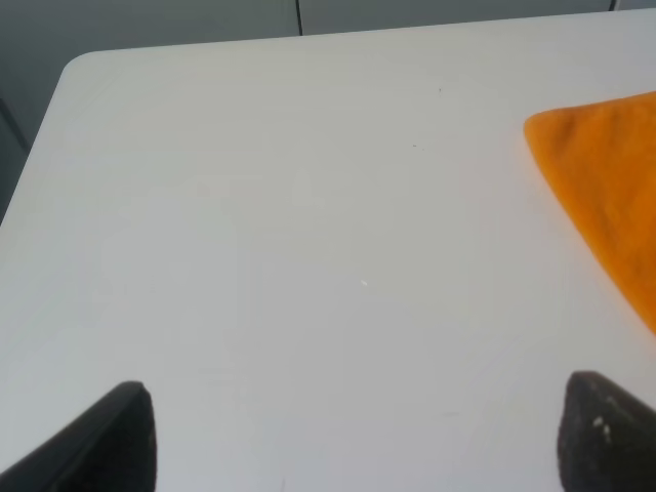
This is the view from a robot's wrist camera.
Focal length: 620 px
Would moving the gripper 0.8m in its pointing direction leave it still before the towel at <606, 195>? Return a boolean. False
Is the towel at <606, 195> left or right of the robot hand? Right.
